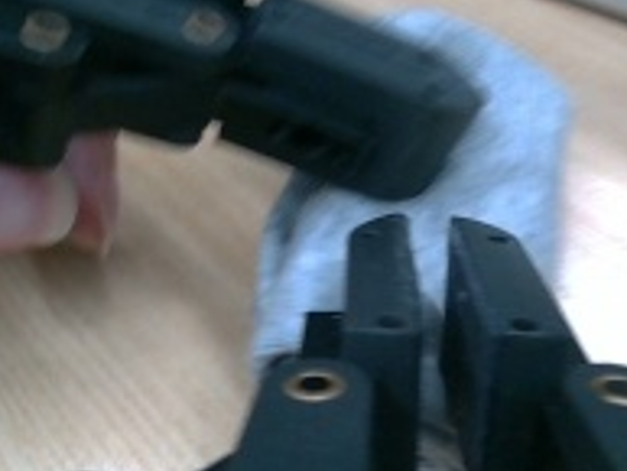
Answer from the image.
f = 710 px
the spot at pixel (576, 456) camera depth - 2.5 inches
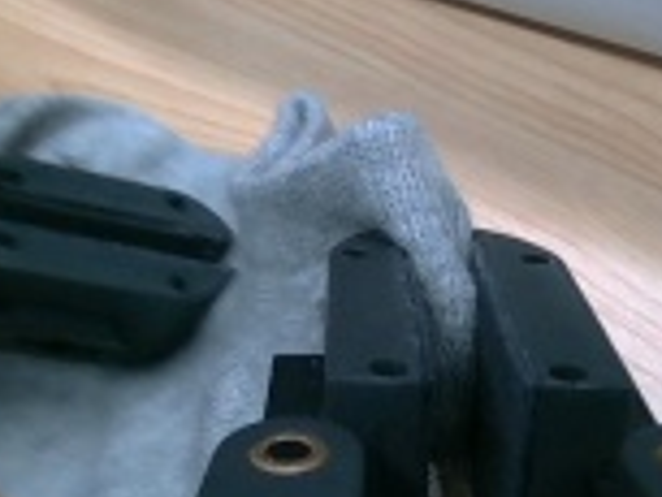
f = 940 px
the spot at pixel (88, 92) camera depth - 9.1 inches
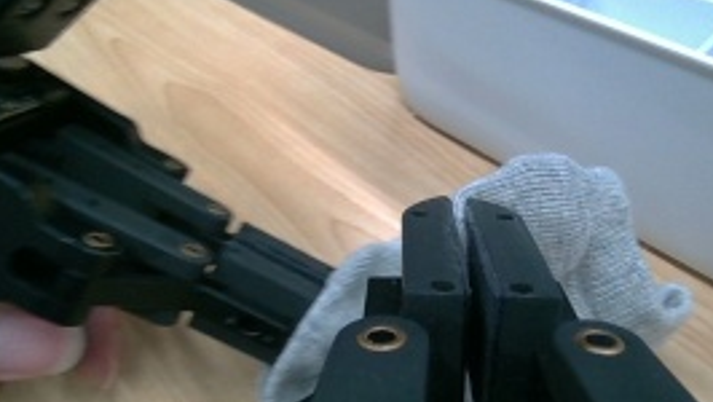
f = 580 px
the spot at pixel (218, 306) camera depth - 5.8 inches
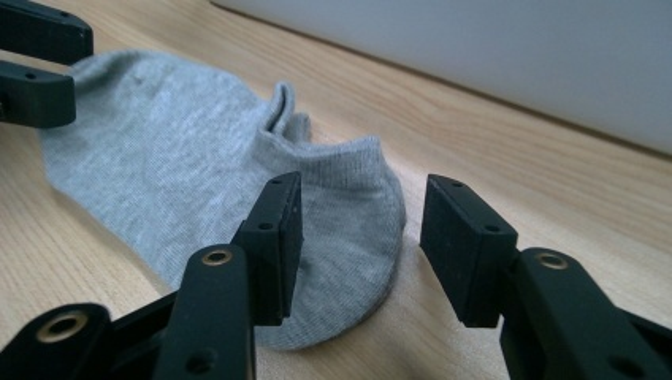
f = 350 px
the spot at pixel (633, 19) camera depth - 3.7 inches
